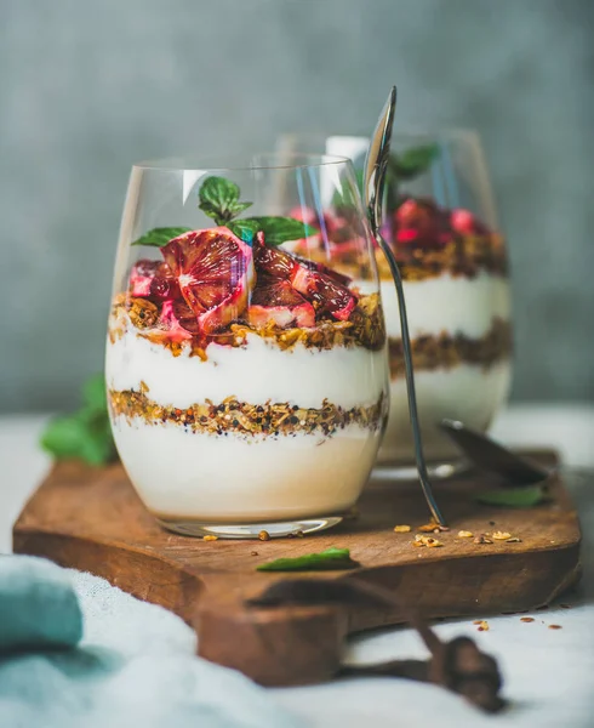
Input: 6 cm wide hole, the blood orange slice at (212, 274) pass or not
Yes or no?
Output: yes
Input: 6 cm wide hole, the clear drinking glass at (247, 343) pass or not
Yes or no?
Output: no
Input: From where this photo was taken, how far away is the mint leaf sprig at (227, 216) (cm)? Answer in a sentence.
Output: The z-distance from the camera to the mint leaf sprig at (227, 216) is 50.3 cm.
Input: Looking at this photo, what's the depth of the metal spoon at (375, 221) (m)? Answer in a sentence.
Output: In camera coordinates, the metal spoon at (375, 221) has a depth of 0.529 m.
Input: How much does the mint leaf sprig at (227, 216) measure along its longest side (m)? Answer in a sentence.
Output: The true length of the mint leaf sprig at (227, 216), not its pixel size, is 0.054 m.
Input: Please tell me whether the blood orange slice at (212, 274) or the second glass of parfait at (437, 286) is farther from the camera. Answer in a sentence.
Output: Seen from the camera, of the blood orange slice at (212, 274) and the second glass of parfait at (437, 286) the further one is the second glass of parfait.
